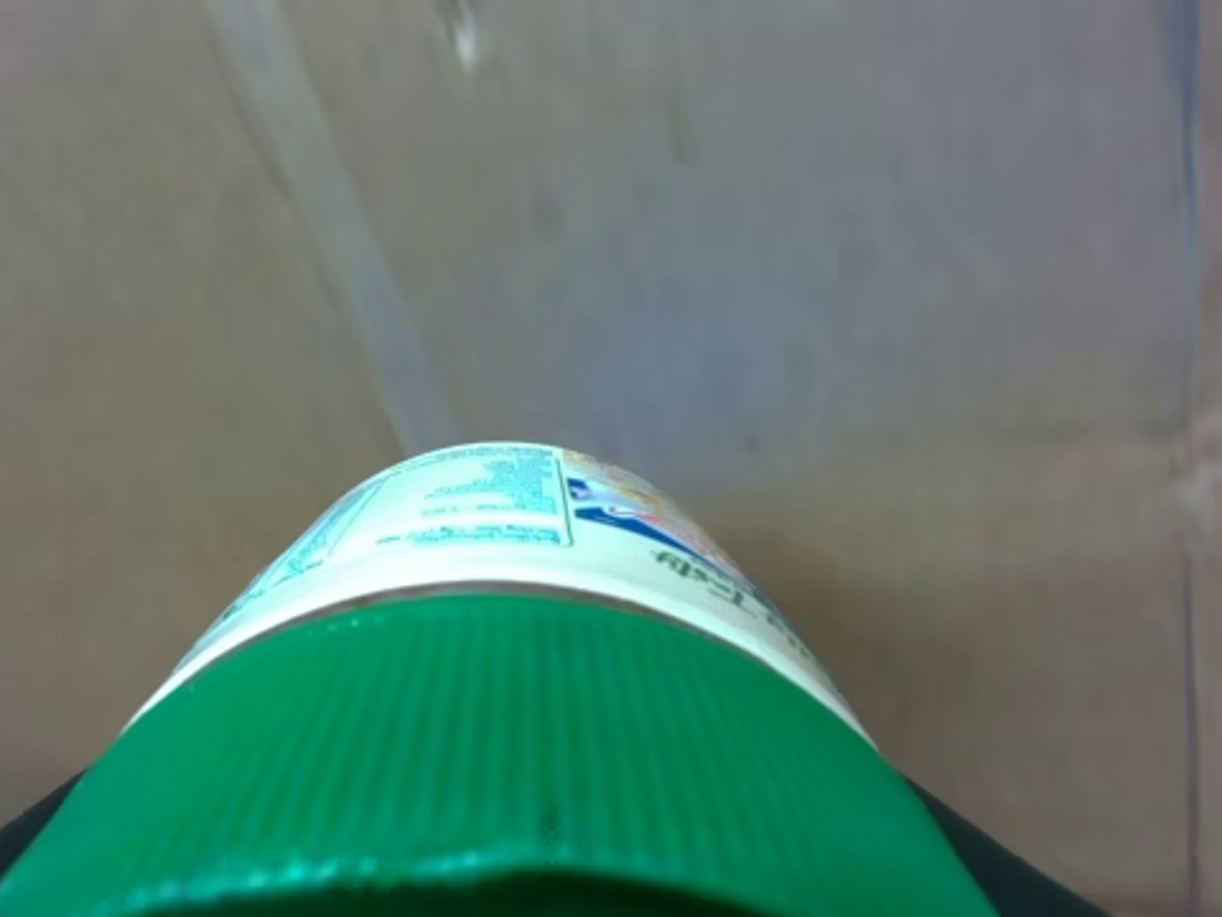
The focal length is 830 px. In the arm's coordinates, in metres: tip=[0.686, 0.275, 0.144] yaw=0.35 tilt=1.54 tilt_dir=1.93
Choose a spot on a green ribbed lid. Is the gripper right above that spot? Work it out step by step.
Green ribbed lid: pixel (474, 752)
Going straight down, the gripper lands at: (503, 758)
Error right in the picture: about 0.009 m, ignoring height (the point only appears left of the landing spot because of the viewpoint)
Error up in the picture: about -0.029 m
Picture right, in the arm's axes = (cos(yaw), sin(yaw)) = (cos(0.35), sin(0.35)) = (0.939, 0.343)
Picture up, in the arm's axes = (-sin(yaw), cos(yaw)) = (-0.343, 0.939)
Move = error right * picture right + error up * picture up = 0.009 * (0.939, 0.343) + (-0.029) * (-0.343, 0.939) = (0.018, -0.024) m
Goal = tip + move = (0.686, 0.275) + (0.018, -0.024) = (0.704, 0.251) m
Distance to move = sqrt(0.018^2 + (-0.024)^2) = 0.030 m
Lined up (within 0.02 m)? 0.030 >= 0.02, so no
